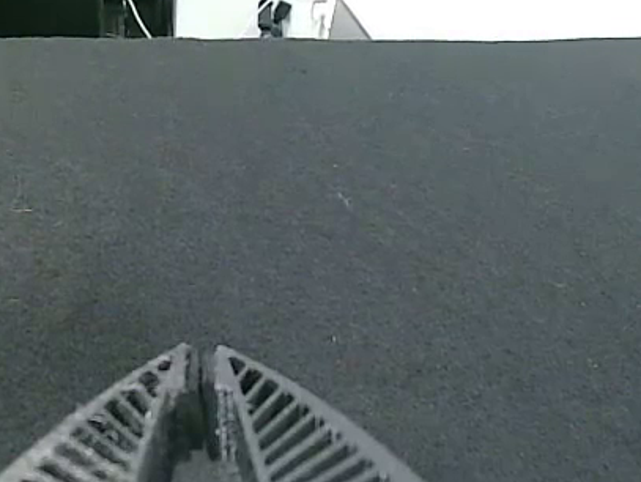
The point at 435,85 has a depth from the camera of 49.5 cm.
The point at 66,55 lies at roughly 45.9 cm from the camera.
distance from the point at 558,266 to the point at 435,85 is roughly 17.7 cm
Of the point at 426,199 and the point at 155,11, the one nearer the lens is the point at 426,199.
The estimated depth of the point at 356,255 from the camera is 35.3 cm.
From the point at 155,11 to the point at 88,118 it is 155.7 cm.
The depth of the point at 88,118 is 40.8 cm.
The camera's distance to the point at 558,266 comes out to 36.9 cm.
